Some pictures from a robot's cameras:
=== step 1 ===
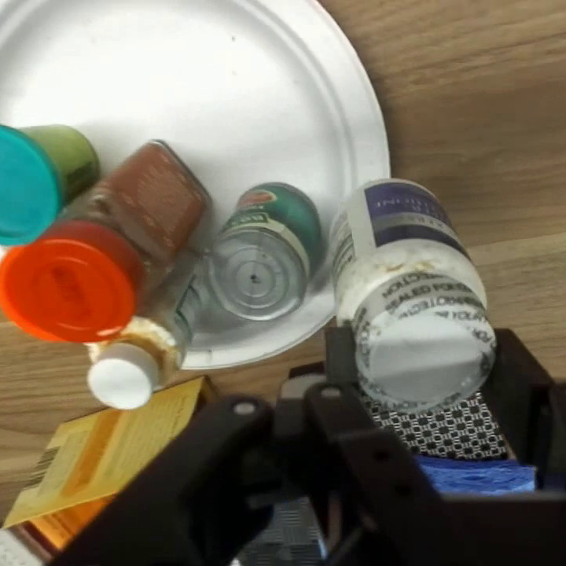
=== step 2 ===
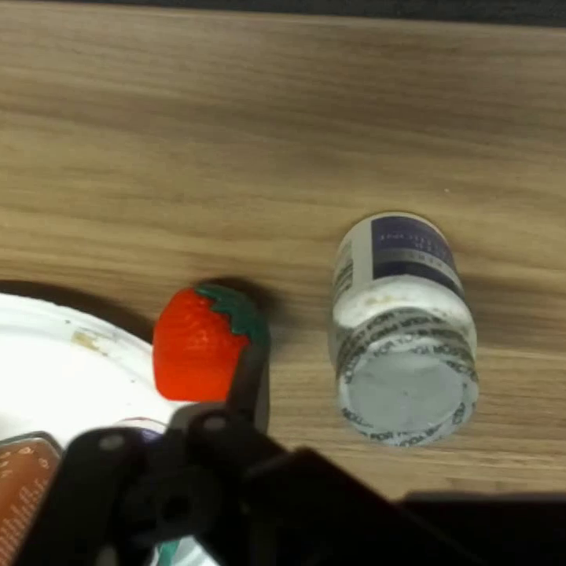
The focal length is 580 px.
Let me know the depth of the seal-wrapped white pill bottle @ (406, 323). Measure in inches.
That's 6.3 inches.
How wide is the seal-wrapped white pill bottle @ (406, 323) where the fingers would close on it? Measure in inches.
I'd say 1.7 inches.
